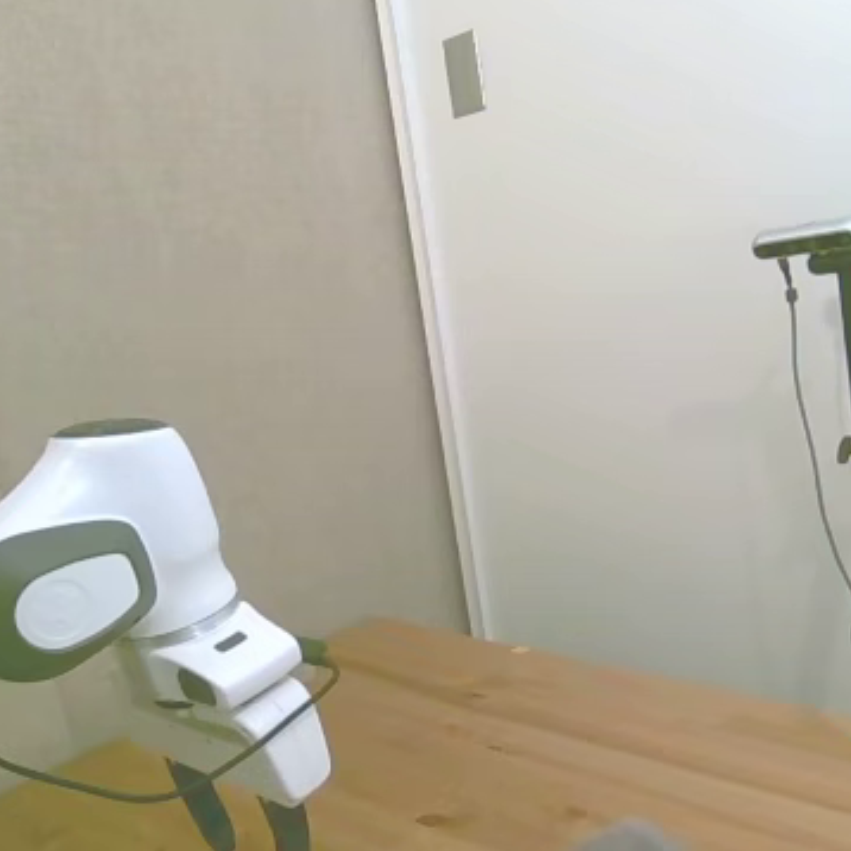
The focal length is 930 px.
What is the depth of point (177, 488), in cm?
58.2
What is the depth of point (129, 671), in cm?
61.1
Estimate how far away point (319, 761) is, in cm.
61.2
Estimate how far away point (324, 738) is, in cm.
61.6
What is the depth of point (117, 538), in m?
0.540
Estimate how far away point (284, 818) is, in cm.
64.5
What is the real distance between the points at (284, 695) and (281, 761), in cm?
4.1
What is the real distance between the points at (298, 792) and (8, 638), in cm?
20.2
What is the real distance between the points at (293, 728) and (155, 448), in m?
0.196
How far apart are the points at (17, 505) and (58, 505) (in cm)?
2.3
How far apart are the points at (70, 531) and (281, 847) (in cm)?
27.1
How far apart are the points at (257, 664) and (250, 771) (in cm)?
8.4
